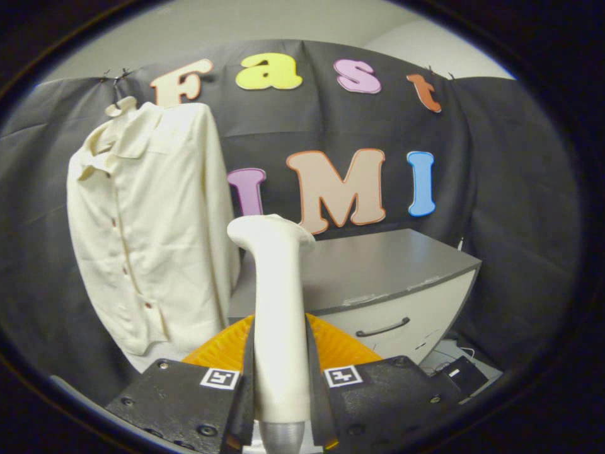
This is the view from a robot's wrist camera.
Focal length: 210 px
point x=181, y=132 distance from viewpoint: 257 mm.
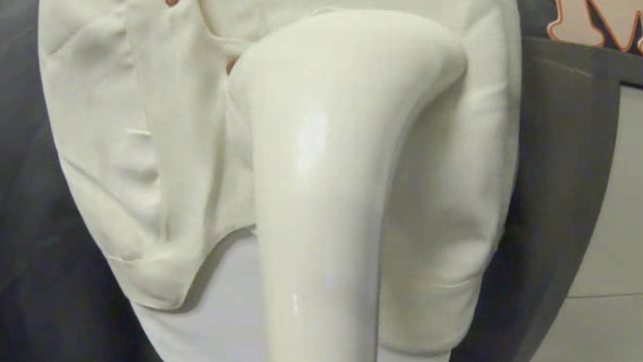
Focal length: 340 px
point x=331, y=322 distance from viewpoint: 86 mm.
